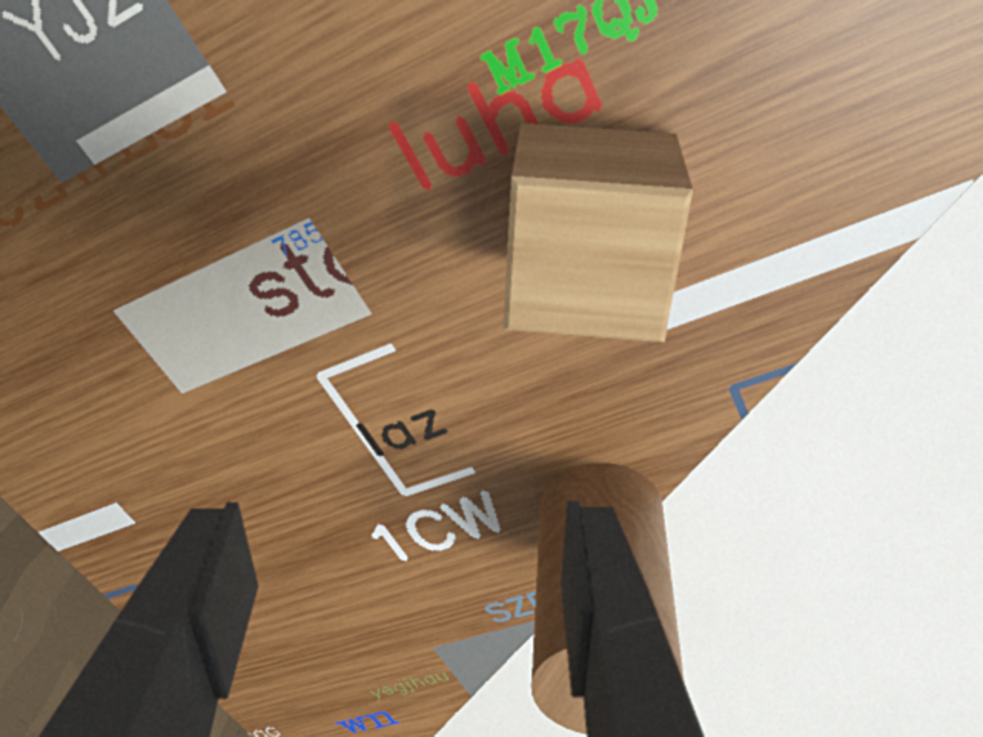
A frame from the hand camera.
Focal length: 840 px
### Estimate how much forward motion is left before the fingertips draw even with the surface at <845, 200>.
77 mm forward.

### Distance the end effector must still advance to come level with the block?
Something like 52 mm.

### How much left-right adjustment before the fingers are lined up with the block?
Looks like 28 mm right.

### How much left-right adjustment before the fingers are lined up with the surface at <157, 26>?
Looks like 50 mm left.

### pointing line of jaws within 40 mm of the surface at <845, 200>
no

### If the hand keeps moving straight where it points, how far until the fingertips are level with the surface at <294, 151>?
Approximately 86 mm.

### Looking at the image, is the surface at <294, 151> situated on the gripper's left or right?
Confirmed: left.

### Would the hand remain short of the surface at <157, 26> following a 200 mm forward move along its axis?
no

